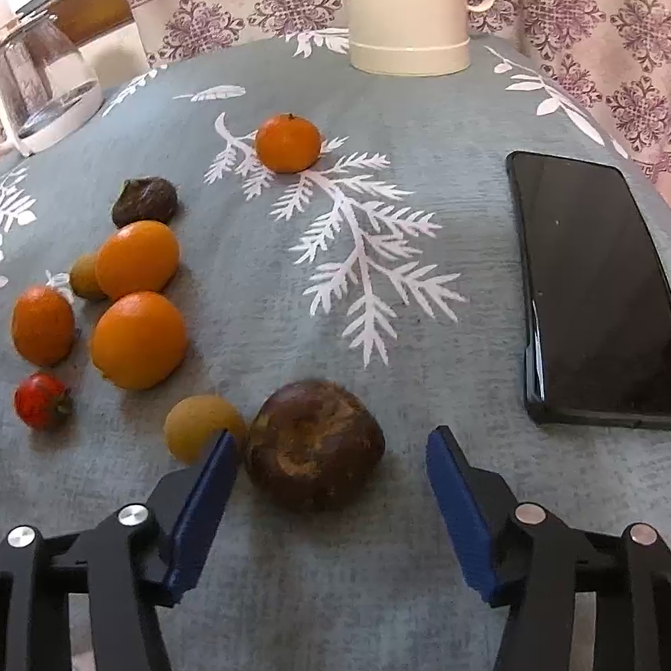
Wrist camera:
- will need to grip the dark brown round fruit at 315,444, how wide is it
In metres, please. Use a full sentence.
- Measured across, the dark brown round fruit at 315,444 comes to 0.038 metres.
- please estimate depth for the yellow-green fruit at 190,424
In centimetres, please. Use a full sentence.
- The estimated depth of the yellow-green fruit at 190,424 from the camera is 12.3 centimetres.
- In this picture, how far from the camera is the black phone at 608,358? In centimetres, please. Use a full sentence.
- The distance from the camera to the black phone at 608,358 is 12.6 centimetres.
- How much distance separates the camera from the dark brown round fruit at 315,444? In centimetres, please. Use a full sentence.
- The distance between the lens and the dark brown round fruit at 315,444 is 11.3 centimetres.
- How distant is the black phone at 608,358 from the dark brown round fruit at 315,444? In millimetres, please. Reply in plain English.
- Straight-line distance, the dark brown round fruit at 315,444 to the black phone at 608,358: 110 millimetres.
